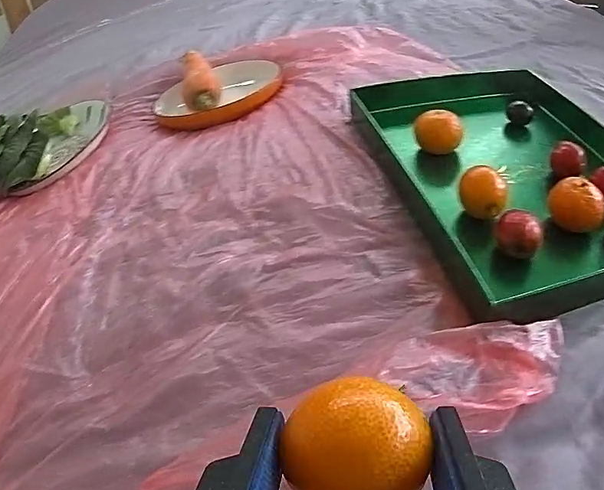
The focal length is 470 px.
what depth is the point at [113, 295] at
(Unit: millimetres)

342 mm

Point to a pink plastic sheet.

[136, 273]

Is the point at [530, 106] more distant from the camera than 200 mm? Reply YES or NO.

YES

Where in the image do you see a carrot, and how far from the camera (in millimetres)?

[198, 80], 538 mm

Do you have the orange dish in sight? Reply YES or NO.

YES

